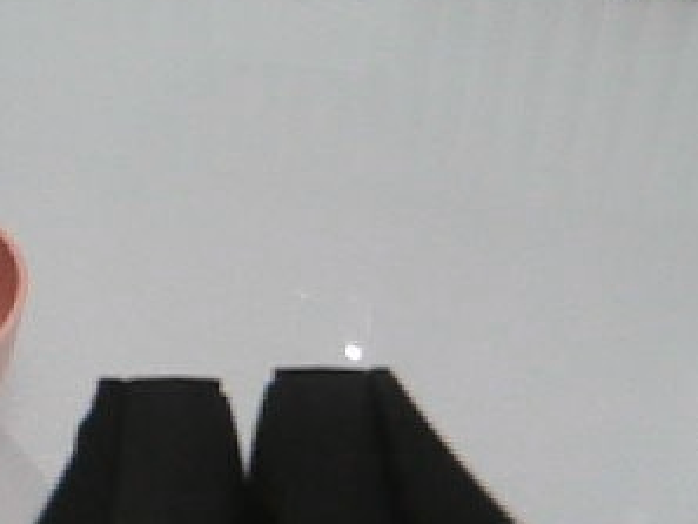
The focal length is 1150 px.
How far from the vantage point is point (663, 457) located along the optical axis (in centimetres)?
41.8

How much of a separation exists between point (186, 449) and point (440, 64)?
2.084 feet

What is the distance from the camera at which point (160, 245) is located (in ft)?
1.621

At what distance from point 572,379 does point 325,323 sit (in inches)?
3.70

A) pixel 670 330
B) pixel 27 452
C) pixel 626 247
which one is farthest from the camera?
pixel 626 247

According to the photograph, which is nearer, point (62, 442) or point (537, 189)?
point (62, 442)

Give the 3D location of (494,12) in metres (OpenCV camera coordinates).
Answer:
(0.101, -0.173, 0.809)

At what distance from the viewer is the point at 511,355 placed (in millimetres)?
459

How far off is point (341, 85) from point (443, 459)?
0.582m

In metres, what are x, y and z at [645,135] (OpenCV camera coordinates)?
(0.161, -0.070, 0.654)

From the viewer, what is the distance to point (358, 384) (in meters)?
0.111

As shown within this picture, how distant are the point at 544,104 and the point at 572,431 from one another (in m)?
0.294

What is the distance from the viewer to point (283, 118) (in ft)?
2.039

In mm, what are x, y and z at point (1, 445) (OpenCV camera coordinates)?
(-114, 60, 377)

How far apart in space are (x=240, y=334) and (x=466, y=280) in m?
0.107

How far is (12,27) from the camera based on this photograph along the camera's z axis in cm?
69.5

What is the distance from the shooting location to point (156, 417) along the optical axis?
102mm

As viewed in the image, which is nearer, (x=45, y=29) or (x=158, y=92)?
(x=158, y=92)

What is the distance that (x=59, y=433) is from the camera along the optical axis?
387mm

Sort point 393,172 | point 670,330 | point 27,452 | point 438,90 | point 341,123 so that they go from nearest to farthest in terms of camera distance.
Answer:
point 27,452 → point 670,330 → point 393,172 → point 341,123 → point 438,90

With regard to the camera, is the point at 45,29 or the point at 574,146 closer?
the point at 574,146

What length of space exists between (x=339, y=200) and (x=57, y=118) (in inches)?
6.33

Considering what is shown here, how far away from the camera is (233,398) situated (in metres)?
0.412
